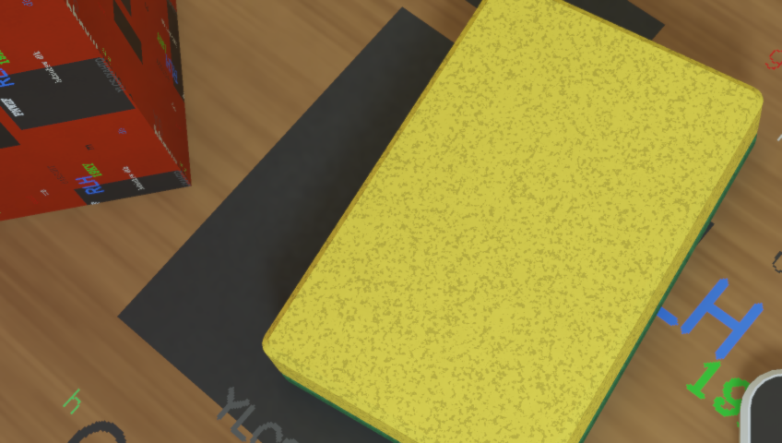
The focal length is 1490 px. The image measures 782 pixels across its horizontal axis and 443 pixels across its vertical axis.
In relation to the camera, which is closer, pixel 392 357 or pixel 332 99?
pixel 392 357

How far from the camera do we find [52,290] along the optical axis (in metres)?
0.382

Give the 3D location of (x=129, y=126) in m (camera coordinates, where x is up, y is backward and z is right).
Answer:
(0.022, -0.352, -0.062)

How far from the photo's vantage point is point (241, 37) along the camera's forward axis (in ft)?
1.317

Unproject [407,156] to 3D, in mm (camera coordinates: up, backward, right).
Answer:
(15, -353, 4)

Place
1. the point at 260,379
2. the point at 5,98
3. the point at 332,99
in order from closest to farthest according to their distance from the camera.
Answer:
the point at 5,98, the point at 260,379, the point at 332,99

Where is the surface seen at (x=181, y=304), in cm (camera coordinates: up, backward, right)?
(-2.1, -37.5, -5.3)

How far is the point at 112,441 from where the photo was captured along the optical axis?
1.195 ft

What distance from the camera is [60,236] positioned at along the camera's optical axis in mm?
387

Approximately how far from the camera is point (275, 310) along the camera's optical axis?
1.216ft

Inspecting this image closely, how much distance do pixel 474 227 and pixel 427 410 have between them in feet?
0.145

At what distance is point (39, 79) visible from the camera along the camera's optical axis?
32.7 centimetres

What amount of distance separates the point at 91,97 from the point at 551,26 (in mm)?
111

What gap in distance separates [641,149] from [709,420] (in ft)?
0.211

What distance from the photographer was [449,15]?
1.294ft

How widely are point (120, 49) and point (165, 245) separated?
0.207 ft

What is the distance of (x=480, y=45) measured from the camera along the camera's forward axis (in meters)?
0.361

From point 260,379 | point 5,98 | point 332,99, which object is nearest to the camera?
point 5,98

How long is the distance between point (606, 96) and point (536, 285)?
50mm

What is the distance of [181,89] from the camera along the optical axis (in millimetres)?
394

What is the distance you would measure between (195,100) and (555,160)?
10.4 cm

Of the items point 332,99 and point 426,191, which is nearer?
point 426,191
